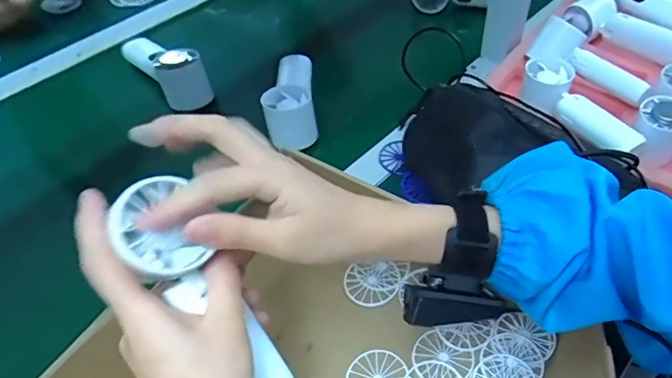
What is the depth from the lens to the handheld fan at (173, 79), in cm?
60.3
